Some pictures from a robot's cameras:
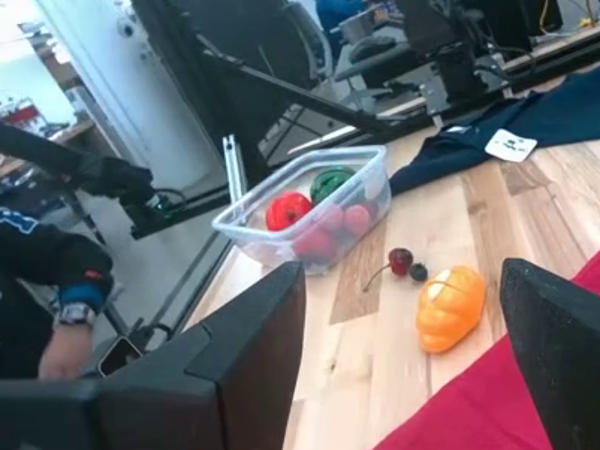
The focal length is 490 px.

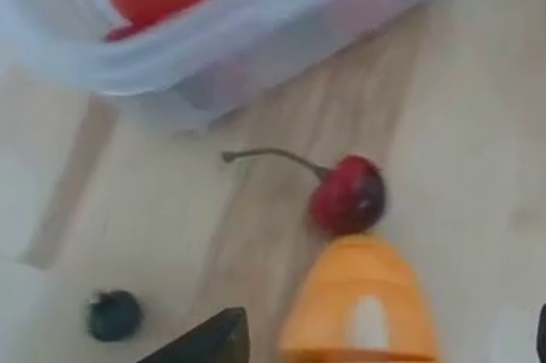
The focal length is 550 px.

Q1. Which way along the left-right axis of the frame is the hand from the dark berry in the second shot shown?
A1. Right

